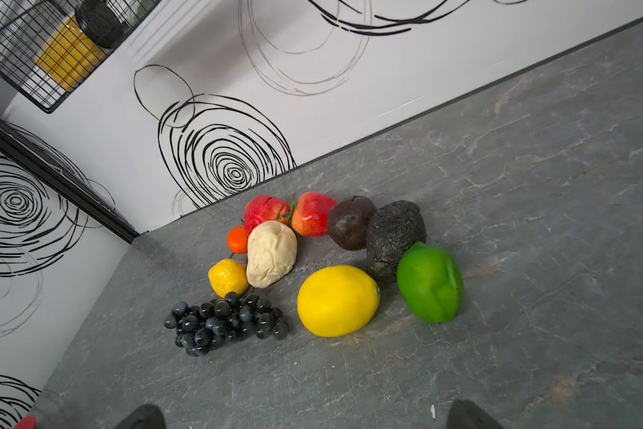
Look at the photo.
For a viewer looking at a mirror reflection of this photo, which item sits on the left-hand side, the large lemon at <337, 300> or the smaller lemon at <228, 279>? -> the large lemon
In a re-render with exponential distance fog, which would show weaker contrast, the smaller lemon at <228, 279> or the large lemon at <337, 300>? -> the smaller lemon
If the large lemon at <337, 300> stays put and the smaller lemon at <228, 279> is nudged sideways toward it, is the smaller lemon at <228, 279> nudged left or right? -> right
